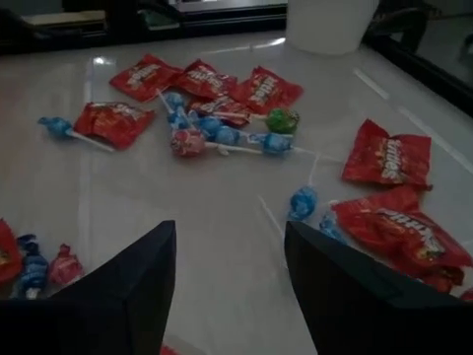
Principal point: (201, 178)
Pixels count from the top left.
Give the 3D coordinates of the red packet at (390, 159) relative to the camera origin, in centimetres, with the axis convention x right, y up, z forward.
=> (16.9, 1.8, 28.8)
Output the position of the green sweet minus the position of the fingertips, along camera axes x right, y up, z forward, in centimetres.
=> (6.8, 7.9, 21.0)
